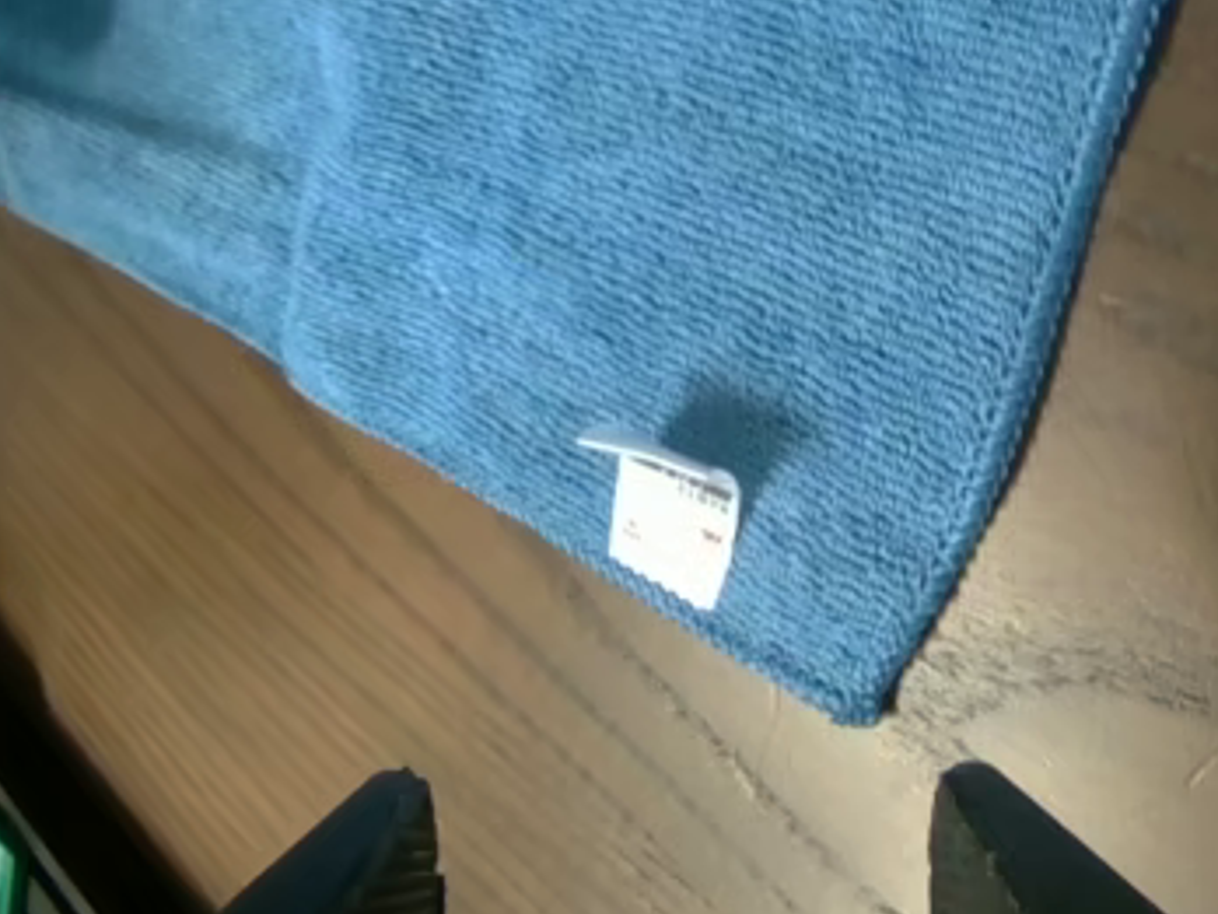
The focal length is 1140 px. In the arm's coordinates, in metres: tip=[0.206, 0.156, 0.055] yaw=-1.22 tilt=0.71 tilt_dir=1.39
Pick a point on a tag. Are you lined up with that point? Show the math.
Tag: pixel (673, 513)
Spot straight below the gripper: (986, 663)
Gap right in the picture ≈ -0.049 m
Gap up in the picture ≈ 0.016 m
Picture right, in the arm's axes = (cos(yaw), sin(yaw)) = (cos(-1.22), sin(-1.22)) = (0.344, -0.939)
Picture up, in the arm's axes = (-sin(yaw), cos(yaw)) = (0.939, 0.344)
Move = gap right * picture right + gap up * picture up = -0.049 * (0.344, -0.939) + 0.016 * (0.939, 0.344) = (-0.002, 0.052) m
New position = tip + move = (0.206, 0.156) + (-0.002, 0.052) = (0.204, 0.208) m
Distance to move = sqrt((-0.002)^2 + 0.052^2) = 0.052 m
Lined up (within 0.02 m)? 0.052 >= 0.02, so no
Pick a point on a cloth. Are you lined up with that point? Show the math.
Cloth: pixel (589, 113)
Spot straight below the gripper: (986, 663)
Gap right in the picture ≈ -0.065 m
Gap up in the picture ≈ 0.078 m
Picture right, in the arm's axes = (cos(yaw), sin(yaw)) = (cos(-1.22), sin(-1.22)) = (0.344, -0.939)
Picture up, in the arm's axes = (-sin(yaw), cos(yaw)) = (0.939, 0.344)
Move = gap right * picture right + gap up * picture up = -0.065 * (0.344, -0.939) + 0.078 * (0.939, 0.344) = (0.051, 0.088) m
New position = tip + move = (0.206, 0.156) + (0.051, 0.088) = (0.257, 0.244) m
Distance to move = sqrt(0.051^2 + 0.088^2) = 0.102 m
Lined up (within 0.02 m)? 0.102 >= 0.02, so no
